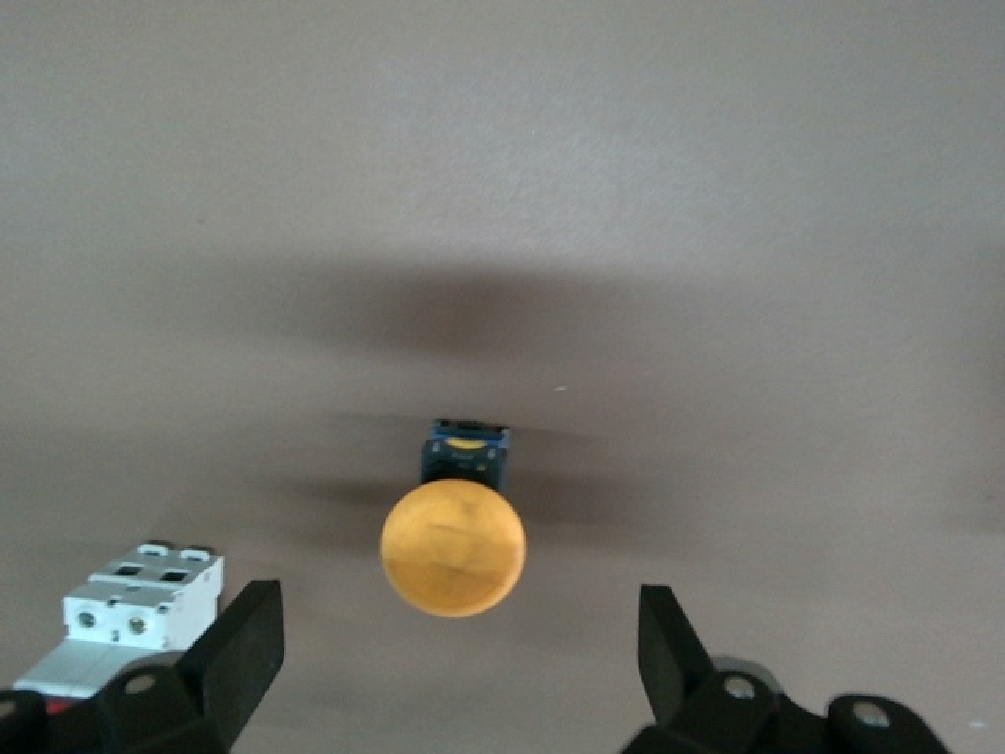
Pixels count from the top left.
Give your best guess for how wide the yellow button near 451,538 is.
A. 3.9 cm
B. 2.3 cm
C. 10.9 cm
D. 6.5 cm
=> A
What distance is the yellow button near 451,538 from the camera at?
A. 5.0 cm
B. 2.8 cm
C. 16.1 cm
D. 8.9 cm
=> C
